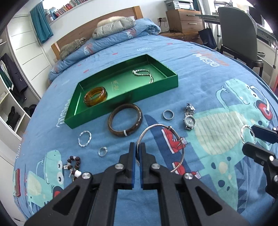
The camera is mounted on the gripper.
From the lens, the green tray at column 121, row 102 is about 240 mm away.
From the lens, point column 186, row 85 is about 241 mm away.
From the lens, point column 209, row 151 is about 138 mm away.
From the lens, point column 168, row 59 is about 369 mm away.
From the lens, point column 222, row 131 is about 147 mm away.
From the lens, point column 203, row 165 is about 128 mm away.
